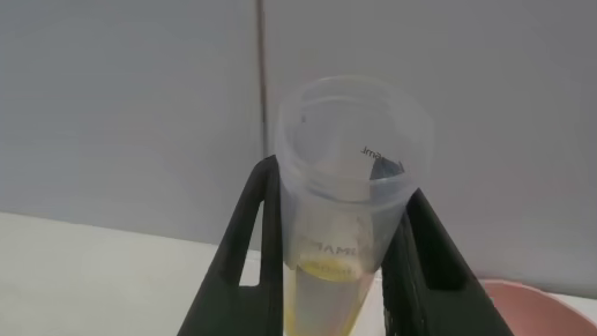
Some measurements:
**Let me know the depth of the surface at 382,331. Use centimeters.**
35.2 centimeters

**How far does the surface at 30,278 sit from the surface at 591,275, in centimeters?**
58.1 centimeters

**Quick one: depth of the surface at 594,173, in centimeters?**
30.5 centimeters

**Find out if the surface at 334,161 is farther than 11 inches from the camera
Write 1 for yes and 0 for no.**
0

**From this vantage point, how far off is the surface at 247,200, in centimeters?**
10.4 centimeters

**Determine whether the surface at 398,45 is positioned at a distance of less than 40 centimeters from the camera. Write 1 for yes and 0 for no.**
1

